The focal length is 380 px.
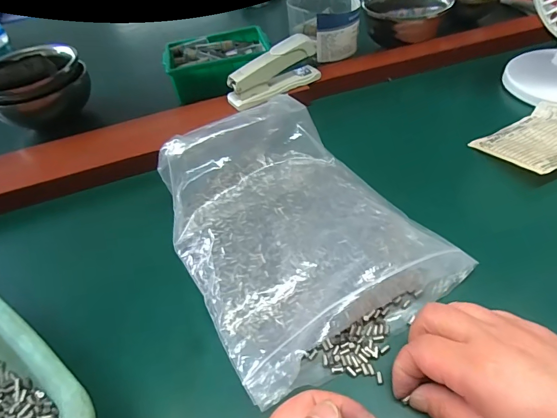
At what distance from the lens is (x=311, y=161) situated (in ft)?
1.31

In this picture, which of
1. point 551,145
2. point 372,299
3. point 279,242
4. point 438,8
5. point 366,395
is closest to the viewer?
point 366,395

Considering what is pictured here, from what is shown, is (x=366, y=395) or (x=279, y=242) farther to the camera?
(x=279, y=242)

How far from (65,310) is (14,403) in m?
0.37

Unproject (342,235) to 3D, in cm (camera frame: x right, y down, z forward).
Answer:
(5.7, 2.3, 33.8)

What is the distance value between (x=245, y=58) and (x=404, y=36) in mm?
232

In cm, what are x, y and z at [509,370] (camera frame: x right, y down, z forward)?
(11.4, 7.9, 18.8)

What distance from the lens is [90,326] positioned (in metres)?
0.64

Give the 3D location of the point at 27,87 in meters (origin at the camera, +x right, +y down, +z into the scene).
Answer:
(-0.314, -0.153, 0.480)

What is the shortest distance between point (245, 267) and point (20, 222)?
0.41 meters

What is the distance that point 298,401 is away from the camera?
0.21 meters

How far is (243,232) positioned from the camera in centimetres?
35.3

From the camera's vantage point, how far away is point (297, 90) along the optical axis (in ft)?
1.63

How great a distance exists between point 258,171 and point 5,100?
13.63 inches

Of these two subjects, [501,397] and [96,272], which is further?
[96,272]

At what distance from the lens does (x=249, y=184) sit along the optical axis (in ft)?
1.25

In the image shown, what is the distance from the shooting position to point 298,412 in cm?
20.4

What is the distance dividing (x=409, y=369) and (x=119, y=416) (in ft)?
0.62

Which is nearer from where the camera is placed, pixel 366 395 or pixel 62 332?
pixel 366 395

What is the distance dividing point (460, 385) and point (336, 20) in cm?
45.1

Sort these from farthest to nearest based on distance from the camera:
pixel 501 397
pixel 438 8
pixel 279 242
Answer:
pixel 438 8, pixel 279 242, pixel 501 397

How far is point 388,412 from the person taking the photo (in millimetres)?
238

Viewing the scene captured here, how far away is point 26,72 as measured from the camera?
1.506 ft
